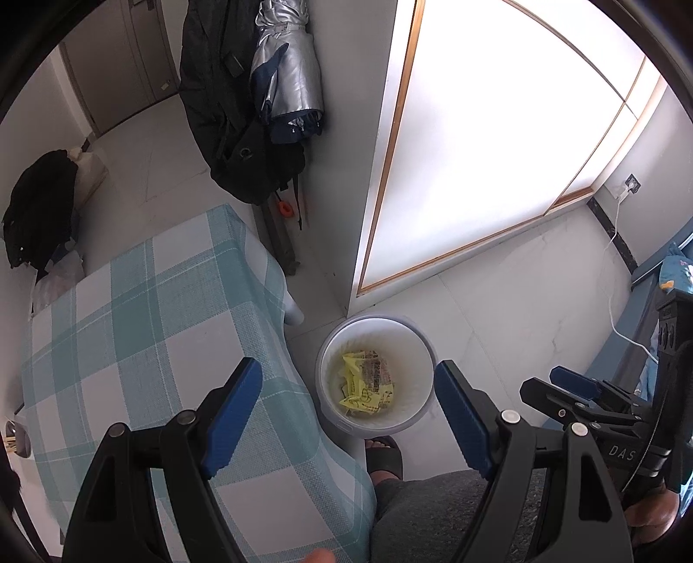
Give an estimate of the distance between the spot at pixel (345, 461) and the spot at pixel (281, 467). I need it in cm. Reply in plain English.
Taking depth into account, the spot at pixel (345, 461) and the spot at pixel (281, 467) are 16.8 cm apart.
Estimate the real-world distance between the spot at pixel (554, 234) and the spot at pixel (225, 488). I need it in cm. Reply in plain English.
Between the spot at pixel (554, 234) and the spot at pixel (225, 488), the distance is 127.7 cm.
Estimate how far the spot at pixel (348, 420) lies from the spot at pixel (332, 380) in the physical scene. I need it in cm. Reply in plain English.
The distance separating the spot at pixel (332, 380) and the spot at pixel (348, 420) is roughly 13.7 cm.
